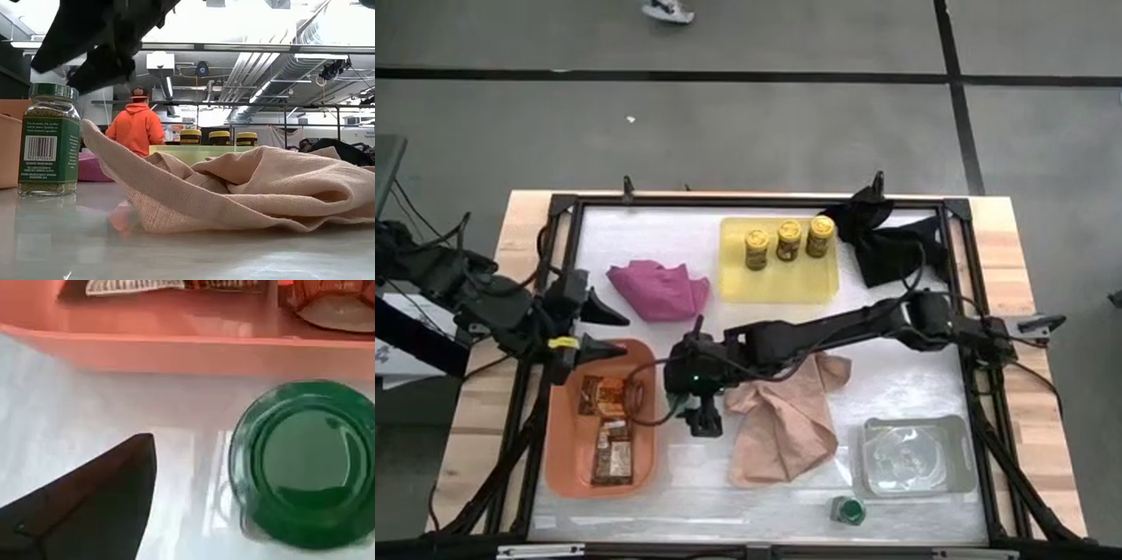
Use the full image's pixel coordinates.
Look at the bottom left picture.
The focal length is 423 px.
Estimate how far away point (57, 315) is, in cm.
24.3
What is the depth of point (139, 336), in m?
0.15
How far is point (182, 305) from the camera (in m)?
0.24
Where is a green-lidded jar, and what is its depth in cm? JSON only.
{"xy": [315, 460], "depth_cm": 10.4}
